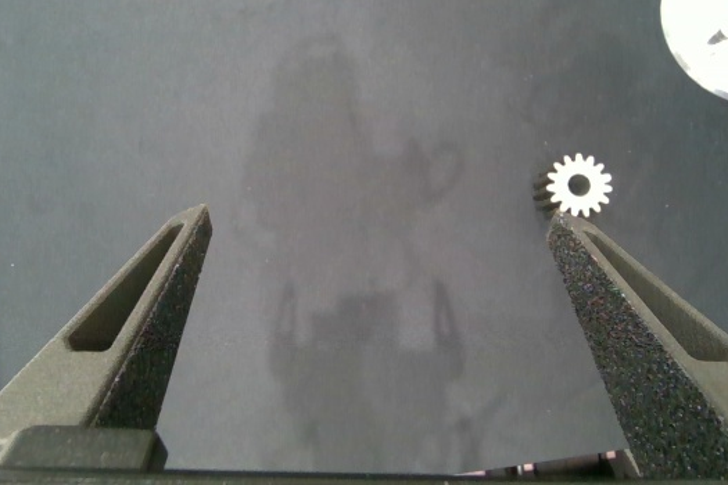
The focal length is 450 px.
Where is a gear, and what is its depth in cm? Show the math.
Location: (578, 186)
Edges: (550, 181), (612, 189)
Span in pixels = √((612 − 550)² + (189 − 181)²) = 63 px
Physical span ≈ 4.1 cm
Depth = focal length × physical span / span in pixels = 450 × 4.1 / 63 = 29.3 cm
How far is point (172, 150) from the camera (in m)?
0.330
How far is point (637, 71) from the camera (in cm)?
32.8
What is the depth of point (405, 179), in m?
0.324
